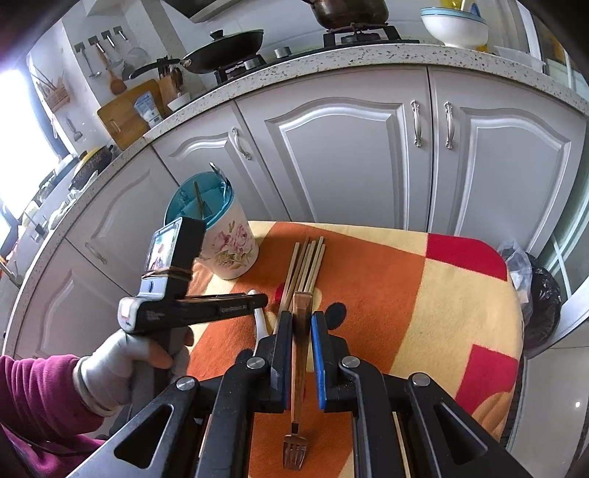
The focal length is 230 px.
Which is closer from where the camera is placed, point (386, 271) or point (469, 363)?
point (469, 363)

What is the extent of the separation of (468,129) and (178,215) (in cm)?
57.3

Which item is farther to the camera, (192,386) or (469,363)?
(469,363)

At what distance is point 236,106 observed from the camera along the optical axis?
1.508ft

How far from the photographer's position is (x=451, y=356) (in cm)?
18.5

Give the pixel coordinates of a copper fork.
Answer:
(299, 367)

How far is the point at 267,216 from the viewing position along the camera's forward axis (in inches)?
31.18

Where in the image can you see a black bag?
(541, 294)

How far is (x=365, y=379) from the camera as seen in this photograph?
69 mm

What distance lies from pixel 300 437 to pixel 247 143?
0.63 meters

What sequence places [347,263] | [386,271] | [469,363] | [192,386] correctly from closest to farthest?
[192,386] → [469,363] → [386,271] → [347,263]

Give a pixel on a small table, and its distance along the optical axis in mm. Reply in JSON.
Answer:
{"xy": [459, 294], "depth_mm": 221}

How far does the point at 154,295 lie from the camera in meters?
0.16

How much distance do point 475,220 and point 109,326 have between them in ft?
3.98

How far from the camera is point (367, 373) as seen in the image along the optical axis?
72 mm

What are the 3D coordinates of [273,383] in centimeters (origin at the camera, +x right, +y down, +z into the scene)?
(-0.9, 4.6, 7.7)

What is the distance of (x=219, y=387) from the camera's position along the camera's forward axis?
71 millimetres

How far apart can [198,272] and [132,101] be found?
1016 millimetres

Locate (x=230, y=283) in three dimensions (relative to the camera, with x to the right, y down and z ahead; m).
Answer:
(-0.105, 0.037, 0.353)

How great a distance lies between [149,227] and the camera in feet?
2.37
